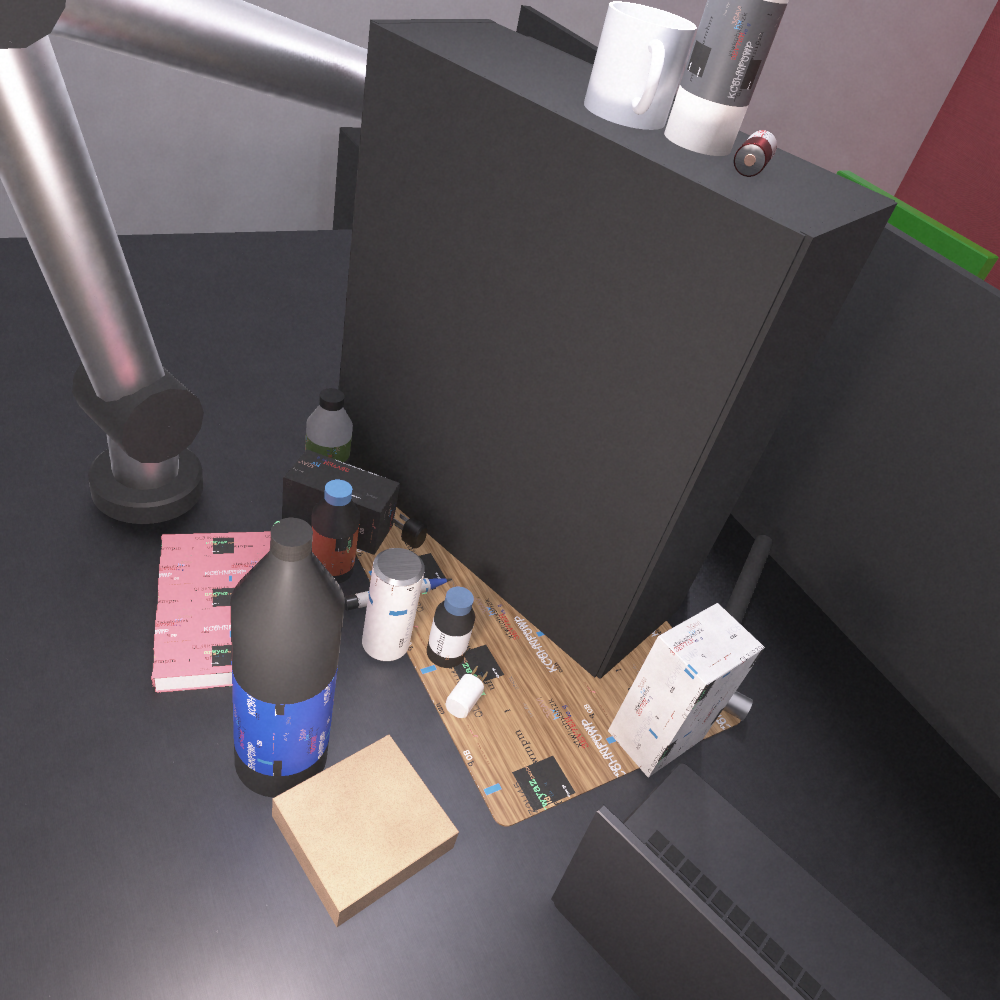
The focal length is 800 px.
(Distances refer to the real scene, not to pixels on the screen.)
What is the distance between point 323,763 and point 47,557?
41.0 cm

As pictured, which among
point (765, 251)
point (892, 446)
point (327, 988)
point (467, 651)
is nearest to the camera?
point (765, 251)

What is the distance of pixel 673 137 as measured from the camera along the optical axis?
0.69 meters

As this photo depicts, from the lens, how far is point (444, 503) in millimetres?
1003

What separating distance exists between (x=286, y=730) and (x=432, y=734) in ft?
0.65

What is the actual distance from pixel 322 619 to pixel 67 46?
2.69 metres

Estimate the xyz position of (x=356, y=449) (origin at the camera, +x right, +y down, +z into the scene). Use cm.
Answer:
(-19.5, -6.9, 109.1)

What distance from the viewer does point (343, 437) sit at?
39.65 inches

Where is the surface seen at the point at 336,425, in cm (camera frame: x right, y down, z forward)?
(-20.3, -9.2, 99.7)

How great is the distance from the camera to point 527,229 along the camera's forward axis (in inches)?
29.47

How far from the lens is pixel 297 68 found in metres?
0.81

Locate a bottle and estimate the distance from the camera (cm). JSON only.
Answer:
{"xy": [336, 530], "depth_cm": 90.2}

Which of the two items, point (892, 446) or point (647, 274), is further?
point (892, 446)

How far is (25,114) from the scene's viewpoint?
2.092ft

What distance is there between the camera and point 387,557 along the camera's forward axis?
2.708ft

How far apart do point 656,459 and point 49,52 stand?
0.60 m

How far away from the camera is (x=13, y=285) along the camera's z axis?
50.39 inches

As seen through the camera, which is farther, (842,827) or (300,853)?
(842,827)

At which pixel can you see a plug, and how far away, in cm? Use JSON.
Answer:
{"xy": [465, 694], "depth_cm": 84.6}
